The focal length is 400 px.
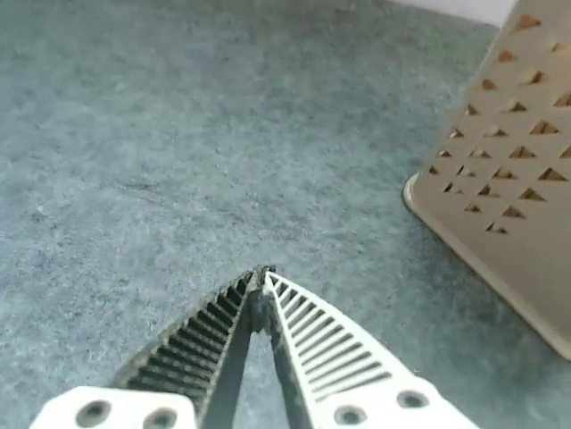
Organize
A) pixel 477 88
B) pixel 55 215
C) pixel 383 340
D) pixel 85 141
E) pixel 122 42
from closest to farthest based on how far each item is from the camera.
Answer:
pixel 477 88 → pixel 383 340 → pixel 55 215 → pixel 85 141 → pixel 122 42

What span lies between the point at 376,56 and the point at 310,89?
7.4cm

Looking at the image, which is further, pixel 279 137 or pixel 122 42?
pixel 122 42

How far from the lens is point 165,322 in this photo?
0.199 metres

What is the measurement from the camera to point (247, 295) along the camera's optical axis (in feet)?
0.389

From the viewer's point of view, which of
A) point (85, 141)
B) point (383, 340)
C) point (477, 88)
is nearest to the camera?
point (477, 88)

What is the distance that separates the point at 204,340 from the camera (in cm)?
9.5

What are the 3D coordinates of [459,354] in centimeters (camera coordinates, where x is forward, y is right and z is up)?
(20.3, 8.7, -6.9)

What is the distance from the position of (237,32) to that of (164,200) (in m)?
0.180

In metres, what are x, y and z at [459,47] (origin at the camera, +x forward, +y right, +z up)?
(0.354, 0.152, 0.146)

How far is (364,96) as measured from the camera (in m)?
0.307

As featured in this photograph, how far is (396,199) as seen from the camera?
25.3 cm

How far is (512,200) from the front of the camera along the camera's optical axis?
0.621ft

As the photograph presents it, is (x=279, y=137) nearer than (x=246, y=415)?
No

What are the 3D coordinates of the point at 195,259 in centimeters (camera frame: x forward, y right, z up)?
(21.9, -4.9, -2.4)

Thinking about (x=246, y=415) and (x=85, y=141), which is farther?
(x=85, y=141)

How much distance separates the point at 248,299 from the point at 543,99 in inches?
5.23

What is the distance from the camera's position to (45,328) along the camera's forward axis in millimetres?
193

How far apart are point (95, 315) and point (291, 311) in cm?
13.2

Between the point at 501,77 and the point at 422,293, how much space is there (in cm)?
11.4

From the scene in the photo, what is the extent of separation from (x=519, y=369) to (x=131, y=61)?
321 mm

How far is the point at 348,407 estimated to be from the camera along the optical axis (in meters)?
0.073

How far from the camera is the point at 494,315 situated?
21.6 centimetres
